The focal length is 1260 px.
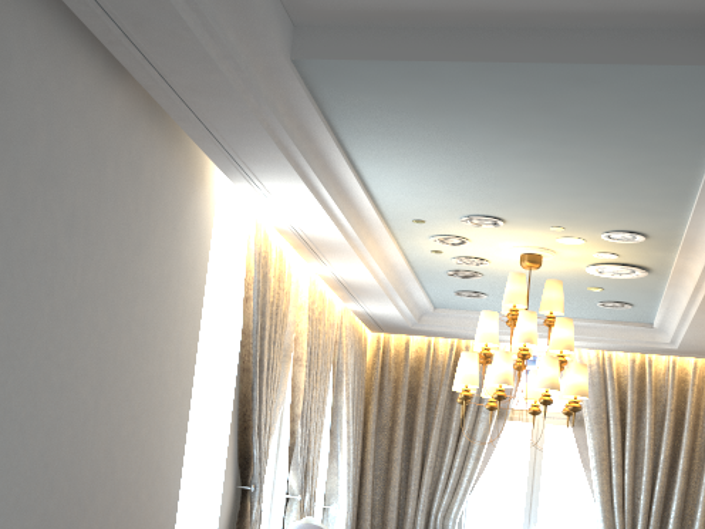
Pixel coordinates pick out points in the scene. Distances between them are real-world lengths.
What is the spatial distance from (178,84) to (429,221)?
186 inches

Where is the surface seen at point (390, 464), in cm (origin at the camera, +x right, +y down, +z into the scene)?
(55, 292, 1843)

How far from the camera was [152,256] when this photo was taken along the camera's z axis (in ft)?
32.6

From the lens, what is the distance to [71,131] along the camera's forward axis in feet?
27.0

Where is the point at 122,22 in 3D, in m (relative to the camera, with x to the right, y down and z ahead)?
(-1.41, -1.48, 7.72)

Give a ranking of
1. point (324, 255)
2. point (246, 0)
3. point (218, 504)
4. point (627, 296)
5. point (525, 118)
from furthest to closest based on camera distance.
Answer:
point (627, 296) > point (324, 255) > point (218, 504) > point (525, 118) > point (246, 0)

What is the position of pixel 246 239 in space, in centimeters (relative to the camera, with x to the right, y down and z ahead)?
(-108, -25, 1286)

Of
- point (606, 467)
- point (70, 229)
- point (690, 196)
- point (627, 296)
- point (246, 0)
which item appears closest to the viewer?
point (246, 0)

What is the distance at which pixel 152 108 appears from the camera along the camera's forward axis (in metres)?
9.74

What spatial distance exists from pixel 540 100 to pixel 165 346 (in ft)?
11.8

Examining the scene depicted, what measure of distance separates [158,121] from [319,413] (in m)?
6.51

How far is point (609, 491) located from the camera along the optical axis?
1780 cm

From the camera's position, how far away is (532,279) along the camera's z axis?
15284 mm

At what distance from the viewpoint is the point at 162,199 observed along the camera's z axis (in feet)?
33.1

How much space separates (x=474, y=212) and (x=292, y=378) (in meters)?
3.60

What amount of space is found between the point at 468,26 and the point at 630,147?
82.1 inches

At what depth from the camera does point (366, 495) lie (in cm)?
1835

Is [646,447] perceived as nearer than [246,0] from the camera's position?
No

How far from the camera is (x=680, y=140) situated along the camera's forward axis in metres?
9.81

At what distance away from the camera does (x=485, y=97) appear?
365 inches

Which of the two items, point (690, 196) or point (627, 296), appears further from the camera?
point (627, 296)

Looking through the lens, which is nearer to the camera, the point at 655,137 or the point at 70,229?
the point at 70,229

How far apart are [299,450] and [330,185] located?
14.7ft
